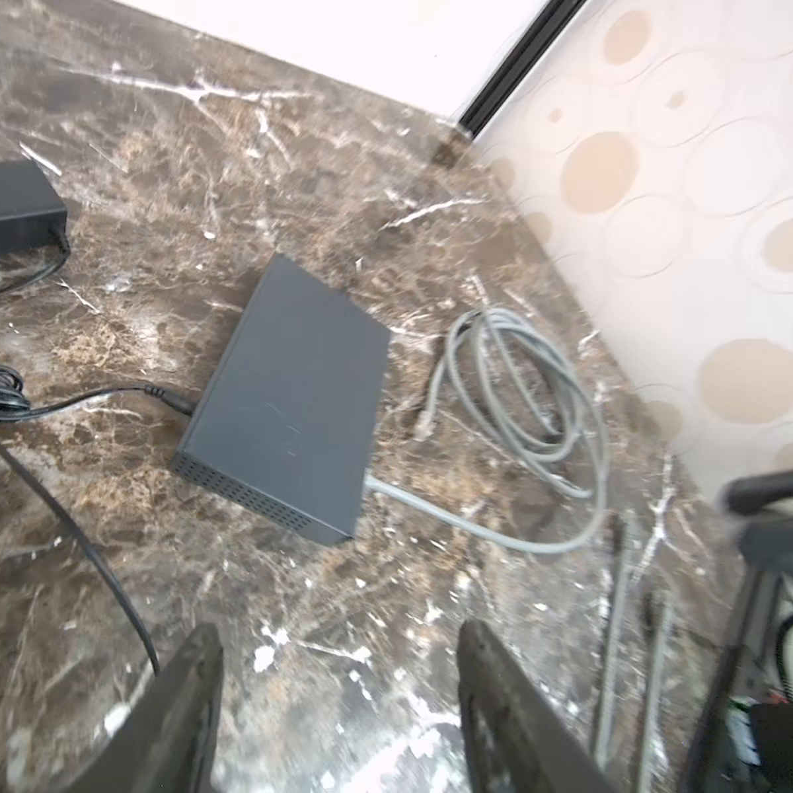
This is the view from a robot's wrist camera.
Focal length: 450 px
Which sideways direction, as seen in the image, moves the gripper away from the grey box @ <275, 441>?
Right.

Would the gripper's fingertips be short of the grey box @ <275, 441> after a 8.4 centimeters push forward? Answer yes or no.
Yes.

